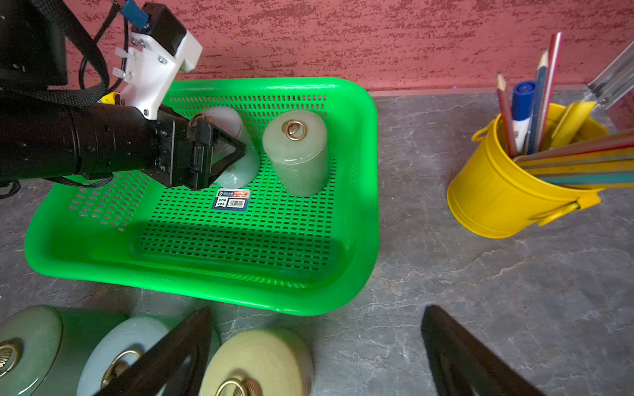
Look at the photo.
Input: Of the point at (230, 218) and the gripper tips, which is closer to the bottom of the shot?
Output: the gripper tips
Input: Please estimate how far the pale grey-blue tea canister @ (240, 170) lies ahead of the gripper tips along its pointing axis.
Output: roughly 9.1 inches
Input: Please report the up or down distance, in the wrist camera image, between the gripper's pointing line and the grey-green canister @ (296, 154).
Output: up: 0.5 inches
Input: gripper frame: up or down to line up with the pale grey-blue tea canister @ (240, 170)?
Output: down
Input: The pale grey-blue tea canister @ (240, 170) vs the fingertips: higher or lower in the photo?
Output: higher
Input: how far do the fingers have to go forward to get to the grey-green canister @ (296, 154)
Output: roughly 7.2 inches
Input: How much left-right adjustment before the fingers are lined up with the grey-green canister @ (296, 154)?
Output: left: 0.8 inches
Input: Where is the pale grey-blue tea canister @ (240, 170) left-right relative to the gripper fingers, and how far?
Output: left: 4.1 inches
